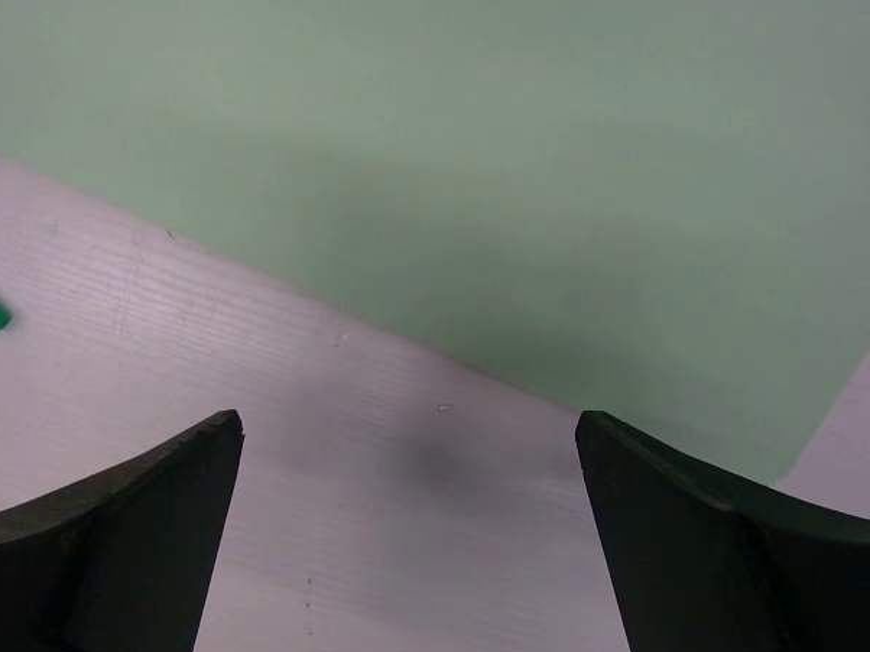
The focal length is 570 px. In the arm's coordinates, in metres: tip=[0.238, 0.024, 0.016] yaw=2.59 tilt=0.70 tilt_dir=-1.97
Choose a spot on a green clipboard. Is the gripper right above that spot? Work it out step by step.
Green clipboard: at (523, 162)
Going straight down, the gripper lands at: (421, 397)
Error right in the image: about 0.031 m
Error up in the image: about 0.071 m
Image right, in the arm's axes = (cos(yaw), sin(yaw)) = (cos(2.59), sin(2.59)) = (-0.852, 0.524)
Image up, in the arm's axes = (-sin(yaw), cos(yaw)) = (-0.524, -0.852)
Move = error right * image right + error up * image up = 0.031 * (-0.852, 0.524) + 0.071 * (-0.524, -0.852) = (-0.064, -0.044) m
New position = tip + move = (0.238, 0.024) + (-0.064, -0.044) = (0.174, -0.020) m
Distance to move = sqrt((-0.064)^2 + (-0.044)^2) = 0.078 m
Lined up (within 0.02 m)? 0.078 >= 0.02, so no
